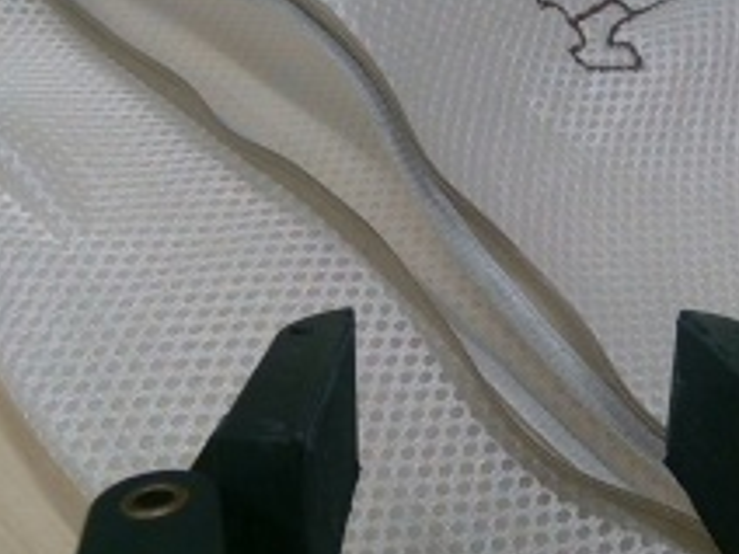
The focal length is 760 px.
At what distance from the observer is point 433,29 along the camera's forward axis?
198mm

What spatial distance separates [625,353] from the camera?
163 millimetres

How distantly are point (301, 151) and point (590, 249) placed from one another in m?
0.08

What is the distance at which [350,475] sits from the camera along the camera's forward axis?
0.09 m

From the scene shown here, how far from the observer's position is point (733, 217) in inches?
7.48

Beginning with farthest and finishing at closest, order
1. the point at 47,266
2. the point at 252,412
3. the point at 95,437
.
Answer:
the point at 47,266 → the point at 95,437 → the point at 252,412

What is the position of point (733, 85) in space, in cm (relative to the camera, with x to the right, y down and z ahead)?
(10.6, -5.6, 21.3)

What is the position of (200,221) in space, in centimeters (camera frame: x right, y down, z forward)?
(-4.0, -1.3, 18.9)

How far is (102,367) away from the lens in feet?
0.54

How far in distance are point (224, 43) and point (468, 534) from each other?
0.15 m

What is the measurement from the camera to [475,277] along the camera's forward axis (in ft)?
0.56

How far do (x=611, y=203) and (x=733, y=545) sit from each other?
126 mm

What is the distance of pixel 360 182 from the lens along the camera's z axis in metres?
0.18

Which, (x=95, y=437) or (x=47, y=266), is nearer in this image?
(x=95, y=437)

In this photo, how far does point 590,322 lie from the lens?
169 millimetres

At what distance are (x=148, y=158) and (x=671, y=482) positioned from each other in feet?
0.48

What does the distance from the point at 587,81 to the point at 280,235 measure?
3.86 inches

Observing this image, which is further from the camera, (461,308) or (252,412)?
(461,308)

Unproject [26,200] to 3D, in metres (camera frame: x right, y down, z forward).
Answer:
(-0.081, -0.018, 0.190)

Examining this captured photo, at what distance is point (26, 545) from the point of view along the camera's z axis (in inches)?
5.90

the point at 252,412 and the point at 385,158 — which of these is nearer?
the point at 252,412

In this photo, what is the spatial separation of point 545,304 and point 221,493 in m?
0.11

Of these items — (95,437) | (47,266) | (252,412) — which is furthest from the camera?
(47,266)
